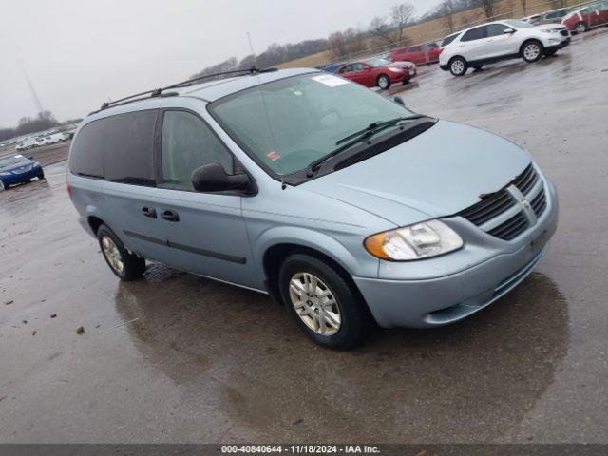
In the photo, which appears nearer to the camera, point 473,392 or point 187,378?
point 473,392

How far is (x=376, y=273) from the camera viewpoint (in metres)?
3.02

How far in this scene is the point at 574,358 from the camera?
294 centimetres

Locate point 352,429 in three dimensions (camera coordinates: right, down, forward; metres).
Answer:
(0.26, 1.08, 2.83)

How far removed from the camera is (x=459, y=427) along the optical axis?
2668 millimetres

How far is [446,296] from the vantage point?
9.64ft

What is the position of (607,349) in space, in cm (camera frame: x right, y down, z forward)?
(168, 67, 293)

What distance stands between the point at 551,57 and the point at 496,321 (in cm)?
1748

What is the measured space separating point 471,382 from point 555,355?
51 cm

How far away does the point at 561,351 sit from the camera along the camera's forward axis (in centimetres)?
302

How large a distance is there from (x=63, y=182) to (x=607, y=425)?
1905cm

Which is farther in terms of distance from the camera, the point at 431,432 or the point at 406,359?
the point at 406,359

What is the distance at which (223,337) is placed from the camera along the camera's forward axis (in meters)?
4.19

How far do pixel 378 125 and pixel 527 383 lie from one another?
215 cm

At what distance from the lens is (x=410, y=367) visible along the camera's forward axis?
3.24 m

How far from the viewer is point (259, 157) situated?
3.71m

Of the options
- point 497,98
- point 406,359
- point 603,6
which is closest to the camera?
point 406,359

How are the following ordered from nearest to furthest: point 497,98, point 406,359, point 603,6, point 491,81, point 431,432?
point 431,432, point 406,359, point 497,98, point 491,81, point 603,6

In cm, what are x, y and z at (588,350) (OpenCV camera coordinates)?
(161, 69, 298)

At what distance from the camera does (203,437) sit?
3074 millimetres

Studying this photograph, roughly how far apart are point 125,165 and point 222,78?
4.08ft

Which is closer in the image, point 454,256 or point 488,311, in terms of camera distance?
point 454,256

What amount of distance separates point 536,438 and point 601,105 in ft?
25.7
